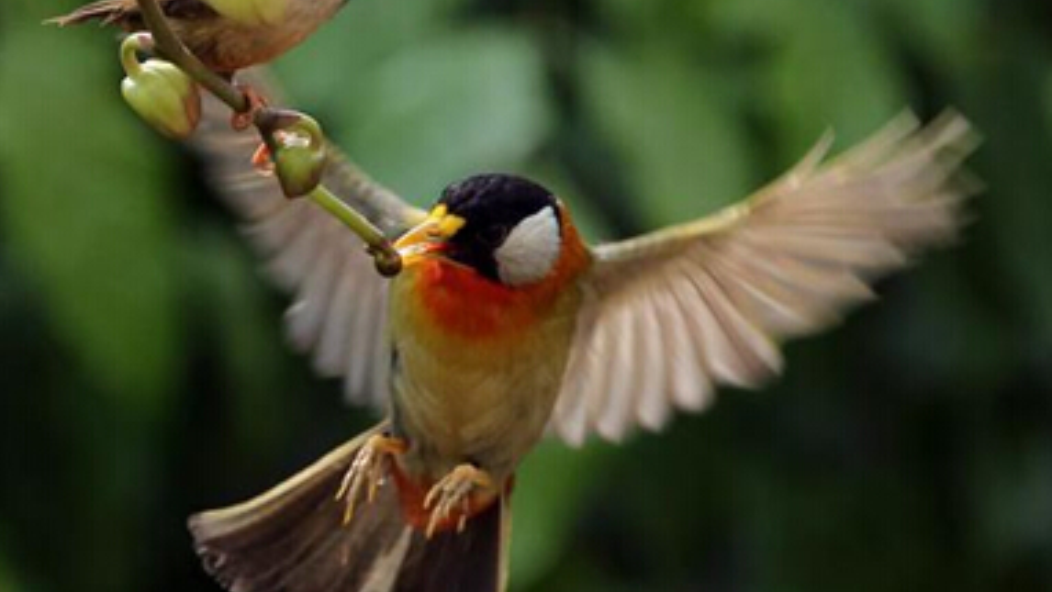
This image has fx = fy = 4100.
Say how far the point at (x=78, y=312) is from the flying bird with spread wings at (x=527, y=362). Use metres. -> About 0.47 meters, straight-line.
I'm trying to figure out how much farther back the point at (x=108, y=257) is than the flying bird with spread wings at (x=527, y=362). Any idea in metres? -> It's 0.46 meters deeper.
Given the point at (x=411, y=78) and the point at (x=885, y=194), return the one farther from the camera. -> I'd go with the point at (x=411, y=78).
how far is it the point at (x=885, y=194) to the point at (x=411, y=78)
Use metres. -> Approximately 0.40 meters.
Given 1.8 meters, is the point at (x=78, y=312) nearer the camera than that? Yes or no? -> yes
